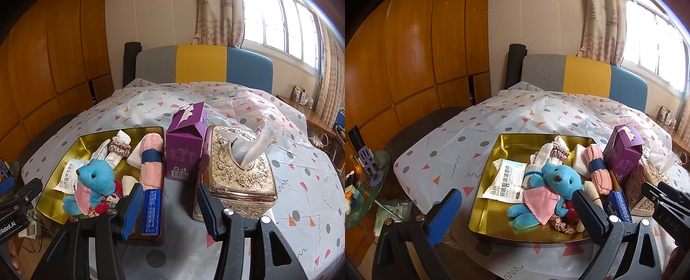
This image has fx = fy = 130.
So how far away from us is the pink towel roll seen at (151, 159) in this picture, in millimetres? 256 mm
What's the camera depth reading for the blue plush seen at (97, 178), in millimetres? 201 mm
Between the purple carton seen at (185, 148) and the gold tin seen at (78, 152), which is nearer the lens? The purple carton
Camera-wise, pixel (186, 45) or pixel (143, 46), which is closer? Pixel (186, 45)
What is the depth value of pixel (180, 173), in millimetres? 260 mm
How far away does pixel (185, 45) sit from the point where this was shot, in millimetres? 799 mm
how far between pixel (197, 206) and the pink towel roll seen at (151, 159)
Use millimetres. 126 mm
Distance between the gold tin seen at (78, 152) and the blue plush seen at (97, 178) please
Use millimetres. 222 mm
